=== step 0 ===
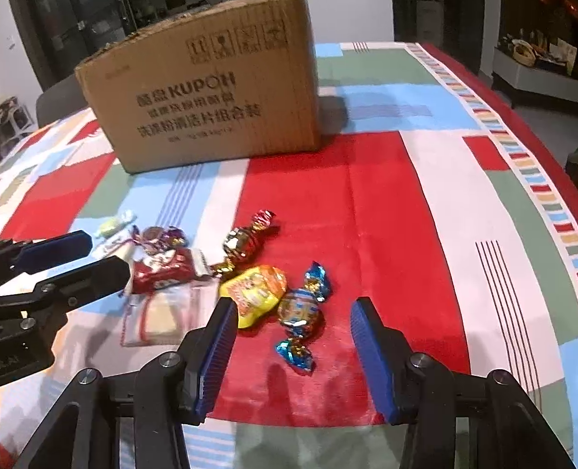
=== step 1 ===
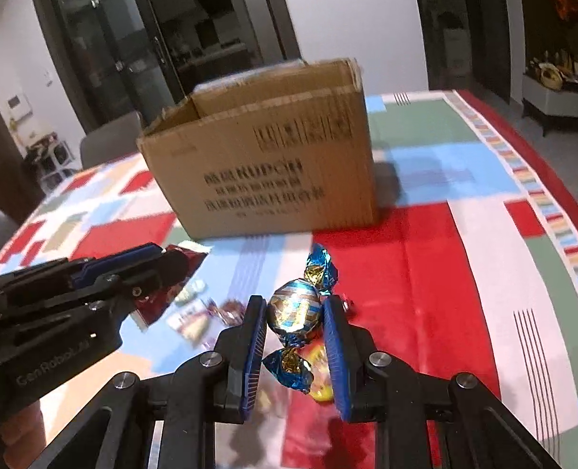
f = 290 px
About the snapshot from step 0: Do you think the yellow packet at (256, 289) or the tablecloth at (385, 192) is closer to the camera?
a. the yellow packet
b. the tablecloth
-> a.
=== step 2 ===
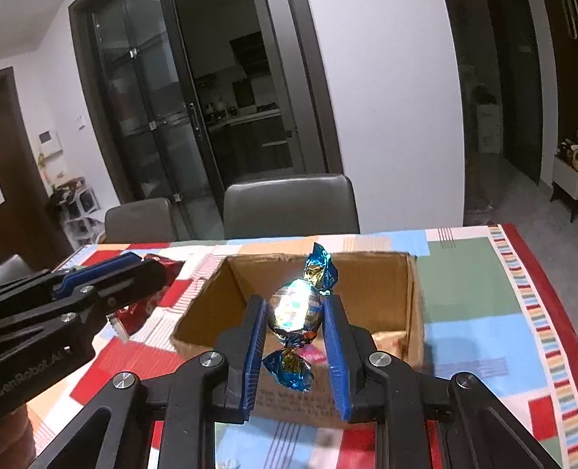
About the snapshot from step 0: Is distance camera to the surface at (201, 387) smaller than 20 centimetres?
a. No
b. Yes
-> b.
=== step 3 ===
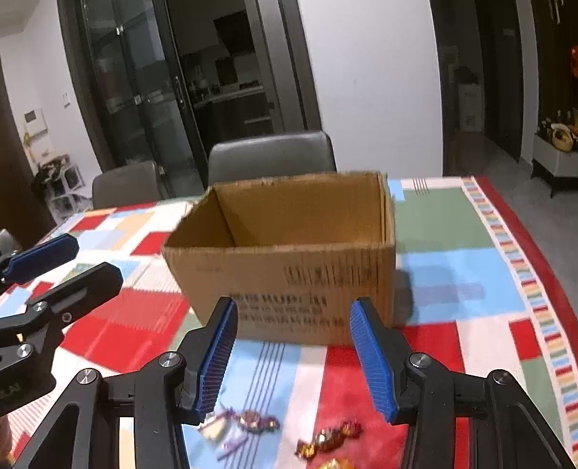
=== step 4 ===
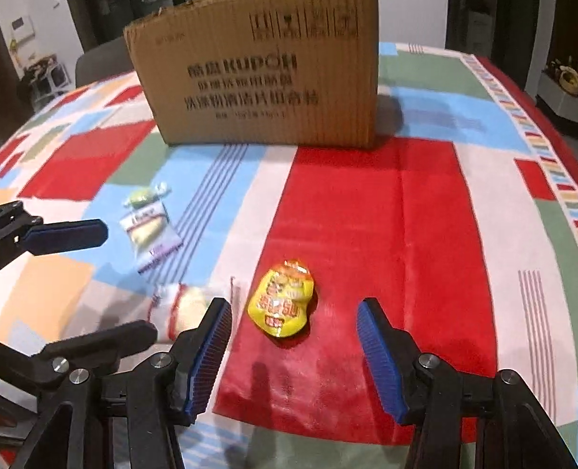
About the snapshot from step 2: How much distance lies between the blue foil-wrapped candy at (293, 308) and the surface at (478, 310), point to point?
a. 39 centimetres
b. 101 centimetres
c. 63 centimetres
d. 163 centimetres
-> a.
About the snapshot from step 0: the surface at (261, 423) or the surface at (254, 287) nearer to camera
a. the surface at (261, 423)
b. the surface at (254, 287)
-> a.
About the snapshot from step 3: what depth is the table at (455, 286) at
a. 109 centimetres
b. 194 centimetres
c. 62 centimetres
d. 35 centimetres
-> d.
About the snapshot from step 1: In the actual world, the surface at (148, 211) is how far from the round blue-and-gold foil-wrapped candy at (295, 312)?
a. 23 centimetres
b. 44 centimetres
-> b.
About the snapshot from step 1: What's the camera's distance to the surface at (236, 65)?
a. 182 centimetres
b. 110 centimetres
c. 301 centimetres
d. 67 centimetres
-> c.
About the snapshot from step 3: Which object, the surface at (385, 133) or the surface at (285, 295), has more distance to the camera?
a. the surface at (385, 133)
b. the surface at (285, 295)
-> a.
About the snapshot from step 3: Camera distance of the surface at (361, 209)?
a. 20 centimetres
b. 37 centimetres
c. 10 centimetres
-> b.
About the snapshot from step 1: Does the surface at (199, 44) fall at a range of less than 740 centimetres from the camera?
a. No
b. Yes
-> b.
